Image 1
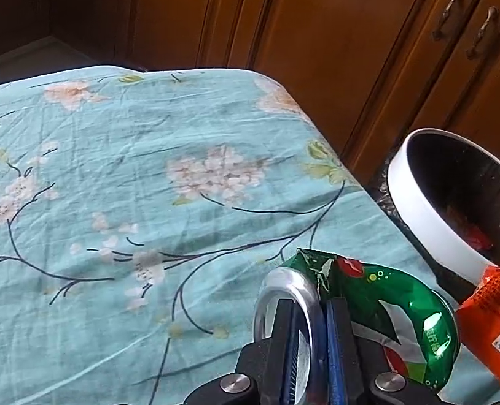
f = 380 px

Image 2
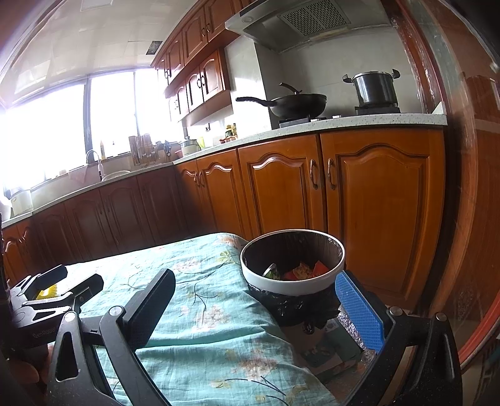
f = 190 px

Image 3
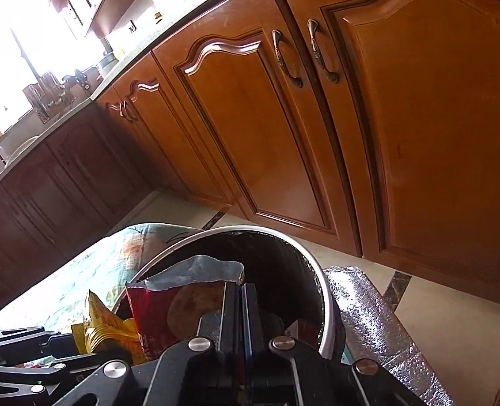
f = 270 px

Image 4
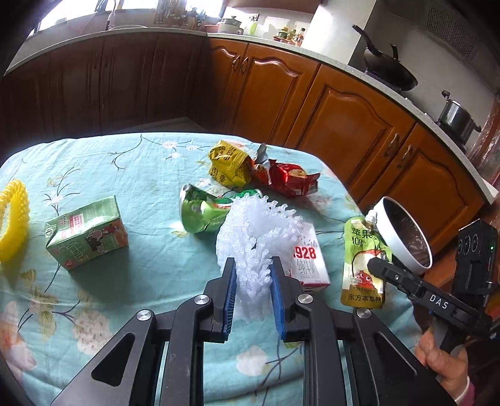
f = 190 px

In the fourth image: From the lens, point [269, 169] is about 28.1 centimetres away.
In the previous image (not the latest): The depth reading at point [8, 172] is 101.1 centimetres.
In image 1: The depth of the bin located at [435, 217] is 26.6 centimetres.
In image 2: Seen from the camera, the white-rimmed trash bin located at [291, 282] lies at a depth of 25.9 centimetres.
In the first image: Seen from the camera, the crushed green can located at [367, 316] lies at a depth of 12.2 centimetres.
